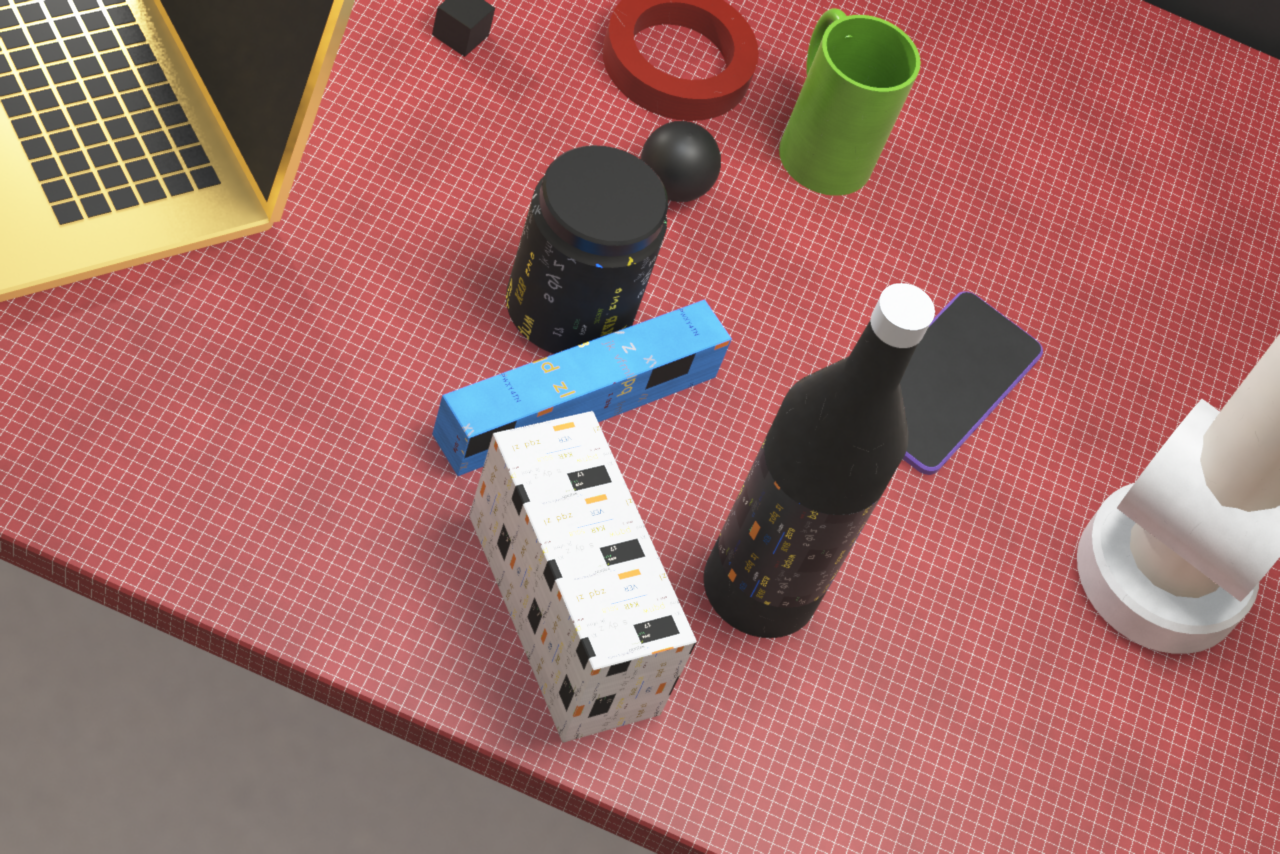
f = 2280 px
> If I'm looking through this camera, how far away is the surface at (475, 784)?
216 cm.
> How far off is the box at (579, 576) from whoever took this picture?
131 cm.
> How far is the phone at (961, 377) from me, looking through this camera?
157 cm.
> Estimate how far from the lens the bottle at (818, 477) is.
128 cm.
> What's the distance to the surface at (634, 39) from the camera position?
169 cm.
